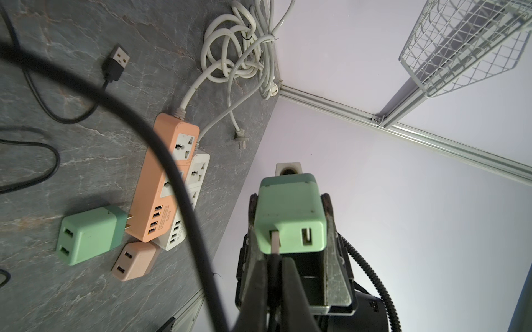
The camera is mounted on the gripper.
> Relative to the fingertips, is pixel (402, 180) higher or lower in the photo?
Higher
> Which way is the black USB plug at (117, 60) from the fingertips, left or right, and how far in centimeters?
Left by 13.6cm
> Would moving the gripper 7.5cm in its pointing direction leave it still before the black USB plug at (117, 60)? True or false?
True
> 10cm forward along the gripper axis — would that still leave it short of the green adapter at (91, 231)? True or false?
False
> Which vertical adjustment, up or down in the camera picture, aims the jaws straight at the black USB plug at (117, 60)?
Up
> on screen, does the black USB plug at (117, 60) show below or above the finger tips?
Above
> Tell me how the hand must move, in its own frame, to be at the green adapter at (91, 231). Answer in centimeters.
Left by 17.0cm / down by 4.7cm / forward by 7.0cm
